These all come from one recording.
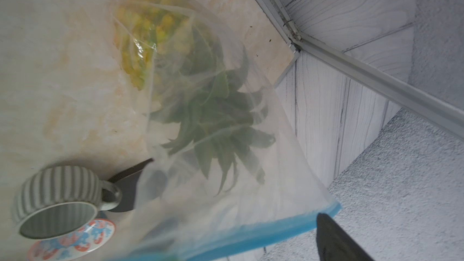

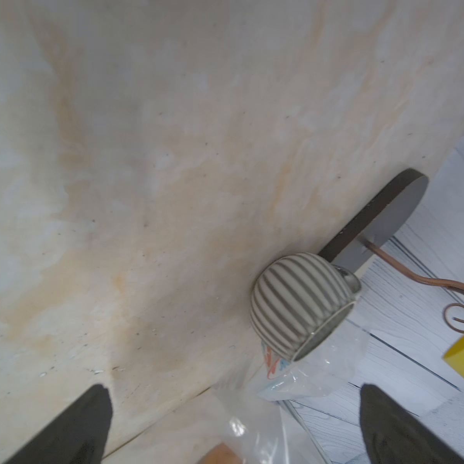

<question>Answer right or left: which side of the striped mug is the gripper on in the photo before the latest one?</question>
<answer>right</answer>
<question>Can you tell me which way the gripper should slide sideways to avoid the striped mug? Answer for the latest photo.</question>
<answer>left</answer>
